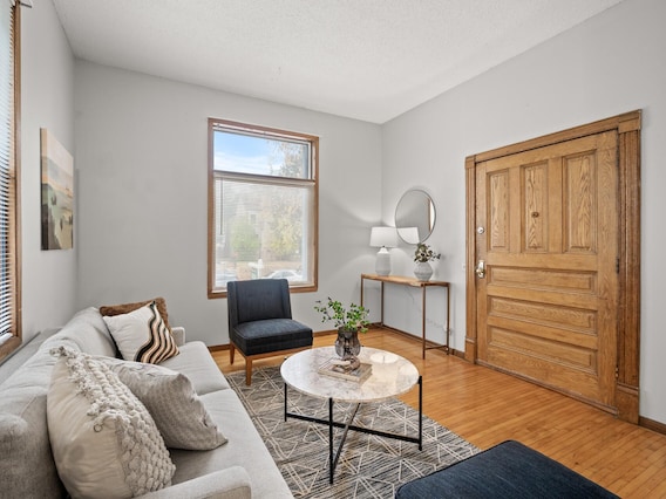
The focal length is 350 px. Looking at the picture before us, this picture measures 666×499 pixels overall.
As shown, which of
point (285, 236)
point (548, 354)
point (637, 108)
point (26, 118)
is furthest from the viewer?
point (285, 236)

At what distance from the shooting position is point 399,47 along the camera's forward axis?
2.96 metres

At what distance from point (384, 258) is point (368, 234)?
0.48m

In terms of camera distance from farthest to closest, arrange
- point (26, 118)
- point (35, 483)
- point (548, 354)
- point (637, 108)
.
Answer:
point (548, 354) → point (637, 108) → point (26, 118) → point (35, 483)

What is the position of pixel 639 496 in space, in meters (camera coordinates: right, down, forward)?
(1.47, 1.18, 1.72)

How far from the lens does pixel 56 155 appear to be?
230 cm

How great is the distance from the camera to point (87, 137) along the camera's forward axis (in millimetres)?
3106

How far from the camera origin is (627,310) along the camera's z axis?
244 centimetres

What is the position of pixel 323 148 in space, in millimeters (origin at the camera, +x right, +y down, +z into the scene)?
(-133, -1284, 4385)

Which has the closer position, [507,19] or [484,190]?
[507,19]

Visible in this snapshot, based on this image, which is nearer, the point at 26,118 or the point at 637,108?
the point at 26,118

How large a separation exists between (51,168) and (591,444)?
3755 mm

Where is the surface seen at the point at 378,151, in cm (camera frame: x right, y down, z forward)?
(62, -135, 483)

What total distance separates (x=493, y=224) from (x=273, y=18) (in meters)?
2.58

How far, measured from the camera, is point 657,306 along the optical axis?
231cm

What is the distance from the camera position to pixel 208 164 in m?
3.65

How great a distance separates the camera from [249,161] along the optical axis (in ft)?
12.9

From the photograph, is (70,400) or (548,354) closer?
(70,400)

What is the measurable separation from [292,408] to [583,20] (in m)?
3.57

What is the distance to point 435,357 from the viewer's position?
143 inches

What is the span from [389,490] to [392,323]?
3.04 meters

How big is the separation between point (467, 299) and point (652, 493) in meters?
1.96

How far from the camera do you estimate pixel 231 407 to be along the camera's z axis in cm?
161
